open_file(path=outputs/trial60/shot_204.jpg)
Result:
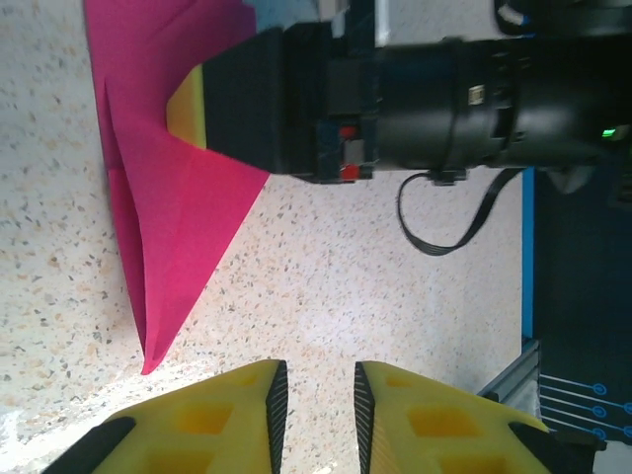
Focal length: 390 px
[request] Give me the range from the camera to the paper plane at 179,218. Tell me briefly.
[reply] Estimated at 19.3 centimetres.
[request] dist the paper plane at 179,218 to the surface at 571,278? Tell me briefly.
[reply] Estimated: 64.0 centimetres.
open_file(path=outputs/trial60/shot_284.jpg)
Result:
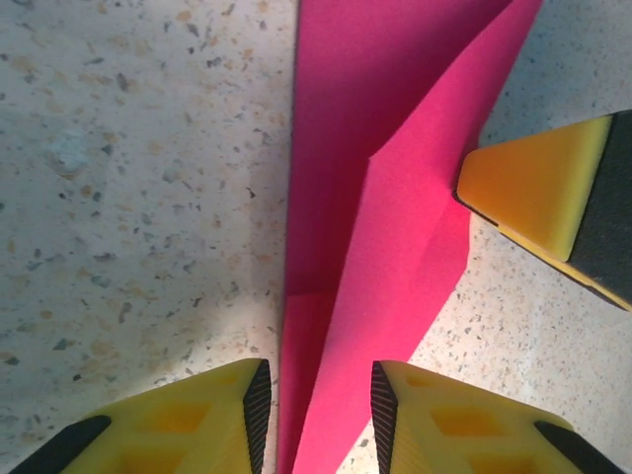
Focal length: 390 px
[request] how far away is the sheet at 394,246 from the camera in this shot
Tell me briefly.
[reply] Around 11.5 centimetres.
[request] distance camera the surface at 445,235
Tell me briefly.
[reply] 15.3 centimetres from the camera.
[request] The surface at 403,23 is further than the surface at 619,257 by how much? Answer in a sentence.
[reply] I'd say 3.5 centimetres.
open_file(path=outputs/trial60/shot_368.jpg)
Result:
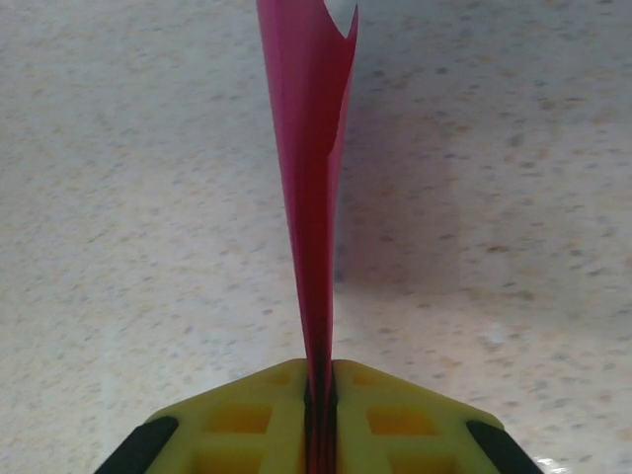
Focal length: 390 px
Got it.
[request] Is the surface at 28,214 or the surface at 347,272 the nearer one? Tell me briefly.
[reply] Should be the surface at 347,272.
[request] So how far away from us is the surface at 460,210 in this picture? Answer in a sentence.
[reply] The surface at 460,210 sits about 14.3 centimetres away.
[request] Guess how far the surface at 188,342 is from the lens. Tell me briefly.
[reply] 20.7 centimetres.
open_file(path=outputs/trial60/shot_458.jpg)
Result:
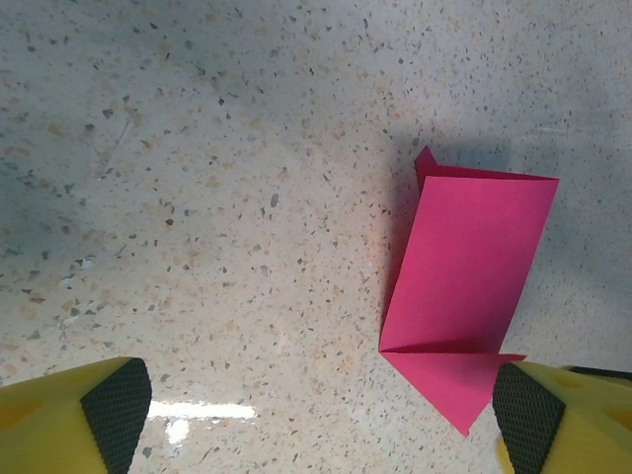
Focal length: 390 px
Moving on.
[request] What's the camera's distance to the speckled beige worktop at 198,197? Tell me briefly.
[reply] About 13.6 centimetres from the camera.
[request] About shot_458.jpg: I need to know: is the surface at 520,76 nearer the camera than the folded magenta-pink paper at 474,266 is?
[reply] nope
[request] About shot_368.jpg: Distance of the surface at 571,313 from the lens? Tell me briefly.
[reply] Looks like 12.6 centimetres.
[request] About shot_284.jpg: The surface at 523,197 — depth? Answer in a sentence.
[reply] It's about 10.2 centimetres away.
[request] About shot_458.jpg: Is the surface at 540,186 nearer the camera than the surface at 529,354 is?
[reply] yep
